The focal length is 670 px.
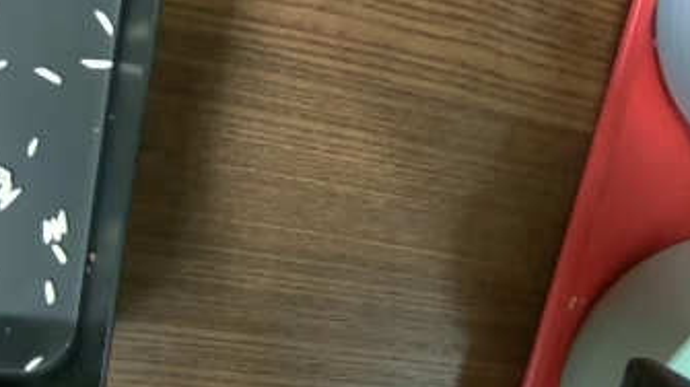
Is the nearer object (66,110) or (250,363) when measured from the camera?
(66,110)

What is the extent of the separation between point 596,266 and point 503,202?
0.039m

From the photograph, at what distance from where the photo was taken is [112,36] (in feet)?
0.523

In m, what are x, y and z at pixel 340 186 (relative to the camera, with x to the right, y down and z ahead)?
(-0.001, -0.002, 0.190)

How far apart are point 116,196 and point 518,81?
0.115 meters

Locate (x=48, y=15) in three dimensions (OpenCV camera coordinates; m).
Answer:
(-0.071, -0.043, 0.154)

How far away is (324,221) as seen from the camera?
19.1cm

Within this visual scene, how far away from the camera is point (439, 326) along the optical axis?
0.695ft

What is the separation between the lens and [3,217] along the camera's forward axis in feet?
0.544

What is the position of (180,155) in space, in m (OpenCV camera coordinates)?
(-0.044, -0.010, 0.175)

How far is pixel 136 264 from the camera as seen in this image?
0.595ft

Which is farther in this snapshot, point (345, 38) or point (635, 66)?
point (635, 66)

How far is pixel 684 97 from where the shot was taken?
191 mm

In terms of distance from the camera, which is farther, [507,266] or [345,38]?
[507,266]

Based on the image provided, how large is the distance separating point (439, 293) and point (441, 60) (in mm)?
71

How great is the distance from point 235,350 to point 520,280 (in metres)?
0.090

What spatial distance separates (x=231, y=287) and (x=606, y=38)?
13.0cm

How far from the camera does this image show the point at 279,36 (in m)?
0.173

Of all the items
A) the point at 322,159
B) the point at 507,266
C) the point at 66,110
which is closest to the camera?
the point at 66,110

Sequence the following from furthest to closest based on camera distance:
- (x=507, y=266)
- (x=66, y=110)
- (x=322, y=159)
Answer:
(x=507, y=266) → (x=322, y=159) → (x=66, y=110)

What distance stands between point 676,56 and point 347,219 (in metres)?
0.100

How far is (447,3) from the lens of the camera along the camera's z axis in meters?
0.181

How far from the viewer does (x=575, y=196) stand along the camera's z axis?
0.210 metres
